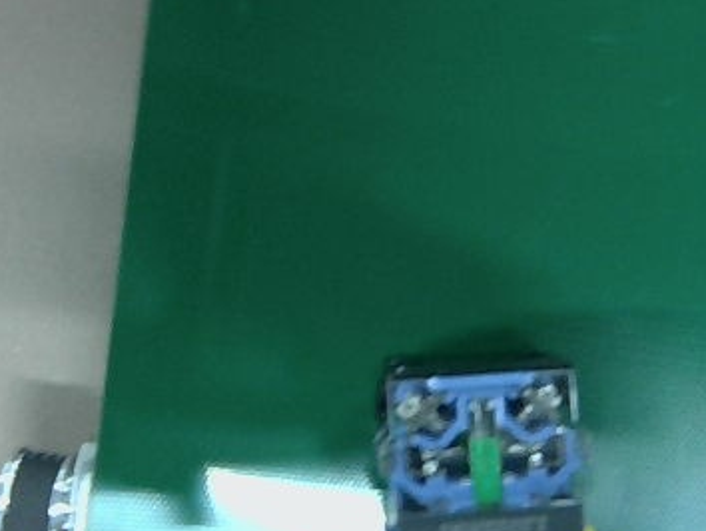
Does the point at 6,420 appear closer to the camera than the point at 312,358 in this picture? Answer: No
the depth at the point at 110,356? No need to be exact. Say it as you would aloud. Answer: Seven inches
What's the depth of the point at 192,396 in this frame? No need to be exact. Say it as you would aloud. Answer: Seven inches
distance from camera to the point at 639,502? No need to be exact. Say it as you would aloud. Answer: Seven inches
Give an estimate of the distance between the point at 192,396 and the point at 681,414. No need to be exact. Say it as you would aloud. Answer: Four inches
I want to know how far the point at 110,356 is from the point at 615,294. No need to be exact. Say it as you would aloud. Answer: Four inches
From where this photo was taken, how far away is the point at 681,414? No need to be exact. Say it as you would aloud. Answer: Seven inches
